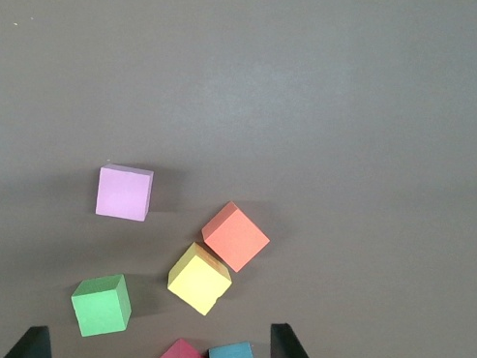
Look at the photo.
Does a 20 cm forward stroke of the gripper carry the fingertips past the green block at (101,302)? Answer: no
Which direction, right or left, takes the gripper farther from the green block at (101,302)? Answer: right
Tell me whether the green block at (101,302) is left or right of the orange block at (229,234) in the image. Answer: left
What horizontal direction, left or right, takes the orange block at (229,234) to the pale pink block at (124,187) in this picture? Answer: left
